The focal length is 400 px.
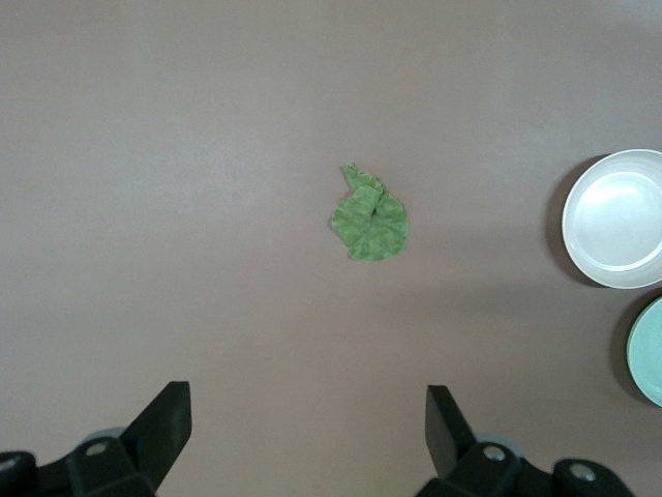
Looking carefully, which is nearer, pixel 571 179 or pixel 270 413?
pixel 571 179

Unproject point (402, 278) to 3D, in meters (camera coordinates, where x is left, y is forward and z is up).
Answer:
(-0.103, 0.604, -0.038)

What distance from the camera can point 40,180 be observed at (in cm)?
59.5

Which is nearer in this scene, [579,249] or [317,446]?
[579,249]

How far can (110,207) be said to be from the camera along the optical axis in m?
0.598

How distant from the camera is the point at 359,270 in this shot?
1.981ft

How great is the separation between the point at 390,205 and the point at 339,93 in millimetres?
176

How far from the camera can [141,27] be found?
56.7 cm

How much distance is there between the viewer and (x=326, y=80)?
0.571 metres

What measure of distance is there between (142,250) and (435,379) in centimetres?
49.2

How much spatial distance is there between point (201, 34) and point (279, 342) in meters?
0.464

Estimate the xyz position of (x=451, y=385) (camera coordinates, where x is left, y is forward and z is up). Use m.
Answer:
(-0.182, 0.622, -0.206)

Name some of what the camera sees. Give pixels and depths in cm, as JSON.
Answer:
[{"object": "beige-white plate", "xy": [618, 216], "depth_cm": 57.9}]

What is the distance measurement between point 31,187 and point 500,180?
69.7 cm

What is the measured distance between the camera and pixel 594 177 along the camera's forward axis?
0.567 meters

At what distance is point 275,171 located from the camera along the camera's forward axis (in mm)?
588

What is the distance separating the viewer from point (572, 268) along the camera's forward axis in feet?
1.958
